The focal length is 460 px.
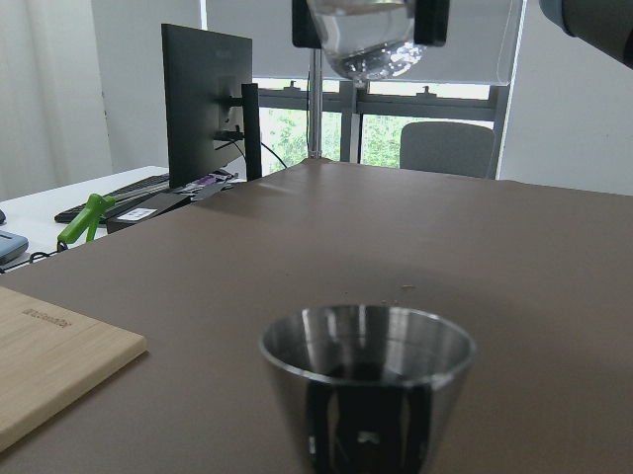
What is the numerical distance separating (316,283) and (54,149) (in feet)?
7.496

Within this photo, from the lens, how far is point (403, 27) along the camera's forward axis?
0.184 m

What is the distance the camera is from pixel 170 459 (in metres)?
0.347

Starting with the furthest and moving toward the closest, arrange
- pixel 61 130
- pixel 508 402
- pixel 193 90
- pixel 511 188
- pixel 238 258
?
pixel 61 130 → pixel 511 188 → pixel 193 90 → pixel 238 258 → pixel 508 402

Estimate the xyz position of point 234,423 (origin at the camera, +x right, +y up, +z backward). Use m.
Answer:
(-0.068, -0.153, -0.383)

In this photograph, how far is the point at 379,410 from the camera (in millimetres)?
109

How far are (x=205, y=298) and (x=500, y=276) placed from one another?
16.41 inches

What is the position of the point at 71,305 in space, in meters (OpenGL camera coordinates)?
(-0.298, -0.080, -0.558)

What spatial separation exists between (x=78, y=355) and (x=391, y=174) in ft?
3.250

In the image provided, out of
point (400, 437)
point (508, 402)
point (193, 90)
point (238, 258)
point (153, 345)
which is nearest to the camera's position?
point (400, 437)

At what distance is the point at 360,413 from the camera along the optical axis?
109mm

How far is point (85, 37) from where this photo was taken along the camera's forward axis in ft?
6.893

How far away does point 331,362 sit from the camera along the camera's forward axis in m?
0.169

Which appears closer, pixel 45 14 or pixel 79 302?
pixel 79 302

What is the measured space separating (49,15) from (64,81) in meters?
0.294

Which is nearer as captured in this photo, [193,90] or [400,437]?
[400,437]

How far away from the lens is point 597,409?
0.408 meters

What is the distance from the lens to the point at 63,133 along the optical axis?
2330 millimetres

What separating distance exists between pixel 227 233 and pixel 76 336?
0.369 meters

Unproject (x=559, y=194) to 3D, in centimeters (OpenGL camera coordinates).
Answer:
(58.9, 11.1, -111.8)

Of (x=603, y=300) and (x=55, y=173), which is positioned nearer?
(x=603, y=300)

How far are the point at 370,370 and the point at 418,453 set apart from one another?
57mm

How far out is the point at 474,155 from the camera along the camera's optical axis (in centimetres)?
219.3
